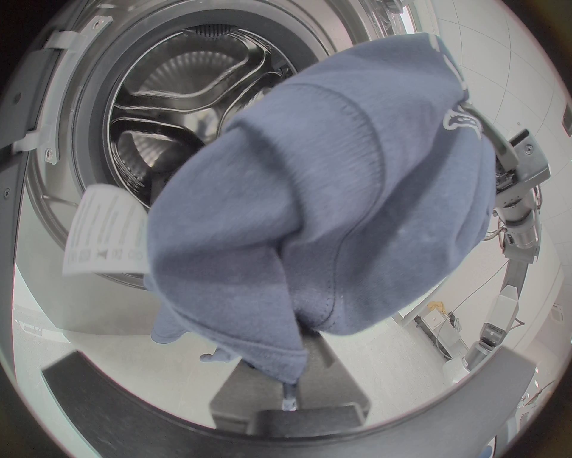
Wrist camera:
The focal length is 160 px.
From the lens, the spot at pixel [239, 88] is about 288 millimetres away.
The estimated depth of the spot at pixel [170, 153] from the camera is 295 millimetres.
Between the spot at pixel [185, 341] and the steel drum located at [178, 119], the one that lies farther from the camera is the spot at pixel [185, 341].
